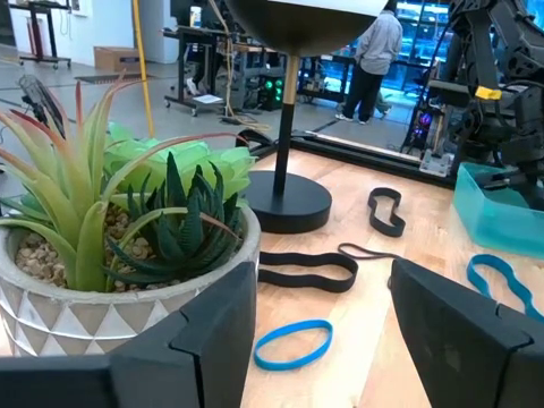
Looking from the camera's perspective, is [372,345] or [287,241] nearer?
[372,345]

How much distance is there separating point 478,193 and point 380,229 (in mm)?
138

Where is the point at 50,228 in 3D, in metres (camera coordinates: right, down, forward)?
(-0.109, 0.012, 0.184)

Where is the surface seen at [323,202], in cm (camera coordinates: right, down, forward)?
(6.9, -0.2, 49.0)

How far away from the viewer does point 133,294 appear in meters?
0.16

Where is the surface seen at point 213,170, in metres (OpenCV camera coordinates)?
(-0.030, -0.017, 0.193)

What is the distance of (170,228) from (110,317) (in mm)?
46

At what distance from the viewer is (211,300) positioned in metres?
0.08

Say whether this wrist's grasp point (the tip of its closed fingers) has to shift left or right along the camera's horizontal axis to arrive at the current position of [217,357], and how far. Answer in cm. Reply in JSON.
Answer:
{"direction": "left", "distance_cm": 2.5}

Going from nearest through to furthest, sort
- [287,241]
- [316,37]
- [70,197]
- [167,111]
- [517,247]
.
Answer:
1. [70,197]
2. [316,37]
3. [287,241]
4. [517,247]
5. [167,111]

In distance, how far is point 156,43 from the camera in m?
4.86

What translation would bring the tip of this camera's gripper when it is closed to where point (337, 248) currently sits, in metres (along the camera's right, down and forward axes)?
(0.064, 0.033, 0.328)

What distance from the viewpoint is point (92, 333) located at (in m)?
0.16

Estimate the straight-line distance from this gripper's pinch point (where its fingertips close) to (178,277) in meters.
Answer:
0.10

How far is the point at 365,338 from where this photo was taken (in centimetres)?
30.7

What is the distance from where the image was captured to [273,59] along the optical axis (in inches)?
184.74

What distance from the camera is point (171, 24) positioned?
15.635 ft

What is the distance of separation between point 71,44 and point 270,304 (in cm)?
532.1

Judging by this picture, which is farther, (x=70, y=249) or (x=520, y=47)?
(x=520, y=47)

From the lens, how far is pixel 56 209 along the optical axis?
0.548 feet

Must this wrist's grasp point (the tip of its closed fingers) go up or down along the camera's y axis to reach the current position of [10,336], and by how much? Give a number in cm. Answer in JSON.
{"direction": "down", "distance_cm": 4.5}

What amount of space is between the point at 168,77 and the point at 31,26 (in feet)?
5.10

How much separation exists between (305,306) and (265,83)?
15.557 feet

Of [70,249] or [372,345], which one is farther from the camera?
[372,345]

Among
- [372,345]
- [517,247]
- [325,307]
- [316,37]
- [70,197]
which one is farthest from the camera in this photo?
[517,247]

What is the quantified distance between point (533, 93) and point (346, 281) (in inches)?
15.46

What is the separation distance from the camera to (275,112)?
16.139 ft
